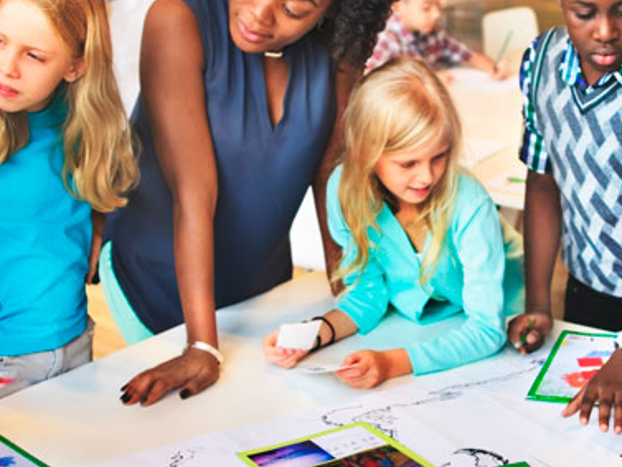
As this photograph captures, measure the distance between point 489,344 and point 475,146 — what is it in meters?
1.31

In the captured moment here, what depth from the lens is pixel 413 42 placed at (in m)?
4.06

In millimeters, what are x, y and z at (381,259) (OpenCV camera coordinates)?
(114, 42, 1950)

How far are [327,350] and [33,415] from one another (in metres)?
0.45

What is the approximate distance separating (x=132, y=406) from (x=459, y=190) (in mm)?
607

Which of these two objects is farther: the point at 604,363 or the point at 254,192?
the point at 254,192

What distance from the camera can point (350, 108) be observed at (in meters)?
1.90

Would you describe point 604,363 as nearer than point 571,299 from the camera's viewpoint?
Yes

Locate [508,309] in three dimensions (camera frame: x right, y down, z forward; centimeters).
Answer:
(33, 13, 202)

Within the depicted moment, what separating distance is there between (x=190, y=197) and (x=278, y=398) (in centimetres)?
36

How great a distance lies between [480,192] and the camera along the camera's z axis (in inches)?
75.1

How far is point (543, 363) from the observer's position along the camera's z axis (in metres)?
1.78

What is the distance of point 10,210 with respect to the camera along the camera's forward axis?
181 centimetres

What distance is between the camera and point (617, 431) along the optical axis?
5.17ft

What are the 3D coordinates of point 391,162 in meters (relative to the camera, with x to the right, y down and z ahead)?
(0.12, -0.11, 1.84)

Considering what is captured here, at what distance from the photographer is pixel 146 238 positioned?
204 cm

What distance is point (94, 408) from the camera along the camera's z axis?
65.1 inches

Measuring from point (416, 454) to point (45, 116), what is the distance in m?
0.75

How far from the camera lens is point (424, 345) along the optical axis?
5.84ft

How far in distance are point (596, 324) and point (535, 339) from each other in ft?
0.80
